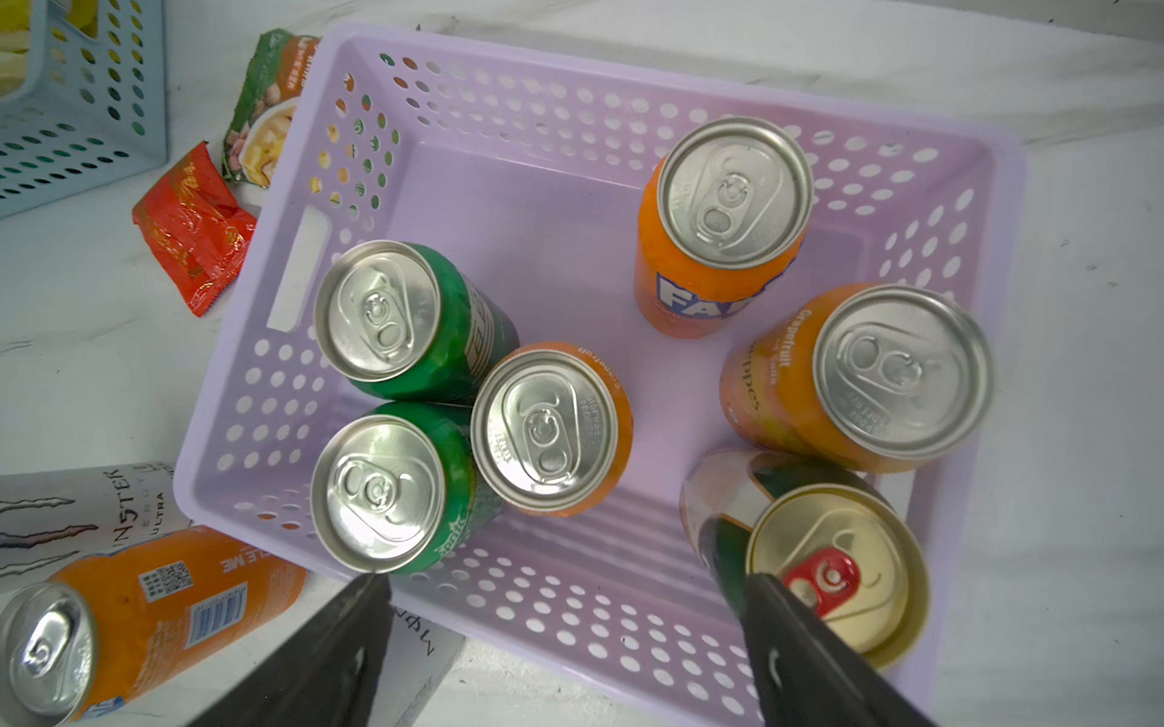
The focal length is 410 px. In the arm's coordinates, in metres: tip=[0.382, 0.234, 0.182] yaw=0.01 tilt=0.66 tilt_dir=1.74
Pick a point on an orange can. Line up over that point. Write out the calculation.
Orange can: at (725, 208)
Going straight down, the gripper lands at: (601, 502)
Gap right in the picture ≈ 0.052 m
Gap up in the picture ≈ 0.113 m
Picture right, in the arm's axes = (cos(yaw), sin(yaw)) = (cos(0.01), sin(0.01)) = (1.000, 0.010)
Picture up, in the arm's axes = (-sin(yaw), cos(yaw)) = (-0.010, 1.000)
Move = gap right × picture right + gap up × picture up = 0.052 × (1.000, 0.010) + 0.113 × (-0.010, 1.000) = (0.051, 0.114) m
Target = tip + move = (0.382, 0.234) + (0.051, 0.114) = (0.433, 0.348) m
Length of the move = √(0.051² + 0.114²) = 0.125 m
Lined up before the move (within 0.02 m)? 0.125 ≥ 0.02, so no
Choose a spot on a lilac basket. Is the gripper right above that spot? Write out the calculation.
Lilac basket: at (479, 149)
Going straight down, the gripper lands at: (601, 502)
Gap right in the picture ≈ -0.085 m
Gap up in the picture ≈ 0.225 m
Picture right, in the arm's axes = (cos(yaw), sin(yaw)) = (cos(0.01), sin(0.01)) = (1.000, 0.010)
Picture up, in the arm's axes = (-sin(yaw), cos(yaw)) = (-0.010, 1.000)
Move = gap right × picture right + gap up × picture up = -0.085 × (1.000, 0.010) + 0.225 × (-0.010, 1.000) = (-0.087, 0.224) m
Target = tip + move = (0.382, 0.234) + (-0.087, 0.224) = (0.295, 0.458) m
Length of the move = √((-0.087)² + 0.224²) = 0.240 m
Lined up (within 0.02 m)? 0.240 ≥ 0.02, so no
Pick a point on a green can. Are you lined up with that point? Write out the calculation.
Green can: at (414, 334)
Going straight down, the gripper lands at: (601, 502)
Gap right in the picture ≈ -0.069 m
Gap up in the picture ≈ 0.073 m
Picture right, in the arm's axes = (cos(yaw), sin(yaw)) = (cos(0.01), sin(0.01)) = (1.000, 0.010)
Picture up, in the arm's axes = (-sin(yaw), cos(yaw)) = (-0.010, 1.000)
Move = gap right × picture right + gap up × picture up = -0.069 × (1.000, 0.010) + 0.073 × (-0.010, 1.000) = (-0.070, 0.072) m
Target = tip + move = (0.382, 0.234) + (-0.070, 0.072) = (0.312, 0.306) m
Length of the move = √((-0.070)² + 0.072²) = 0.100 m
Lined up (within 0.02 m)? 0.100 ≥ 0.02, so no
